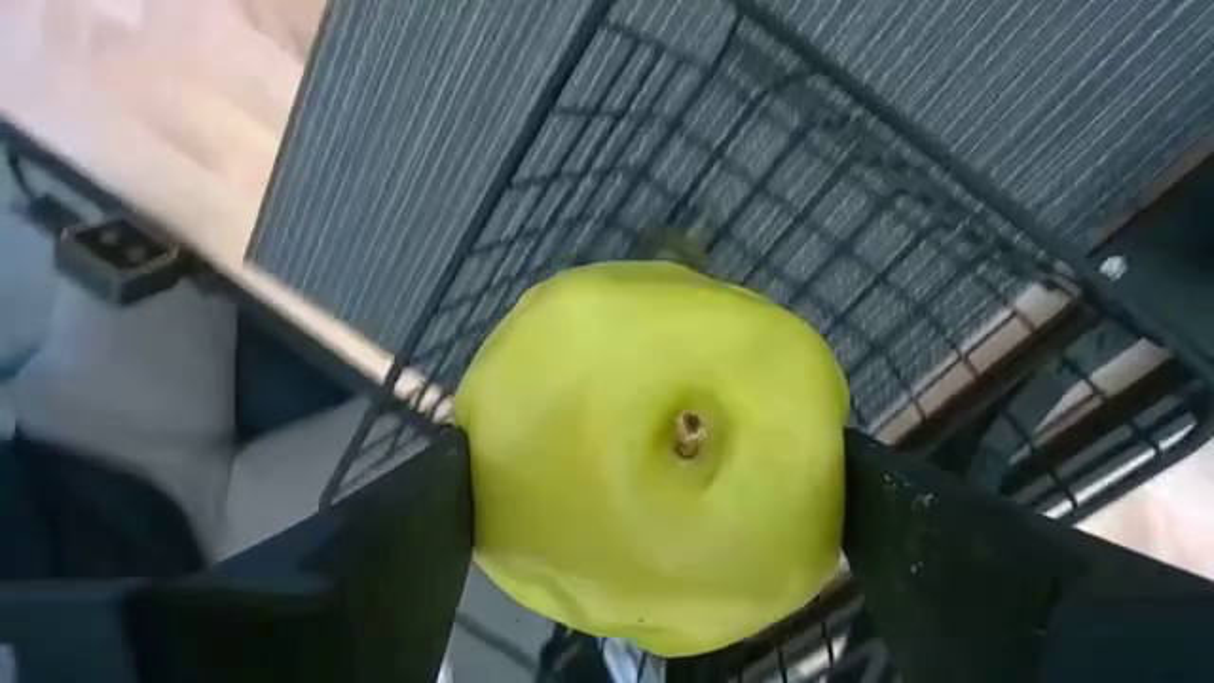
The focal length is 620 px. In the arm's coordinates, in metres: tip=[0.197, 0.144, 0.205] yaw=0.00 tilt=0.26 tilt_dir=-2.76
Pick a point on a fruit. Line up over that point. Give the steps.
Fruit: pixel (653, 456)
Where the gripper would land: (661, 450)
Gap right in the picture ≈ 0.001 m
Gap up in the picture ≈ 0.007 m
Picture right, in the arm's axes = (cos(yaw), sin(yaw)) = (cos(0.00), sin(0.00)) = (1.000, 0.000)
Picture up, in the arm's axes = (-sin(yaw), cos(yaw)) = (0.000, 1.000)
Move = gap right · picture right + gap up · picture up = 0.001 · (1.000, 0.000) + 0.007 · (0.000, 1.000) = (0.001, 0.007) m
New position = tip + move = (0.197, 0.144) + (0.001, 0.007) = (0.198, 0.151) m
Distance to move = √(0.001² + 0.007²) = 0.007 m
Lined up to begin with (within 0.02 m)? 0.007 < 0.02, so yes
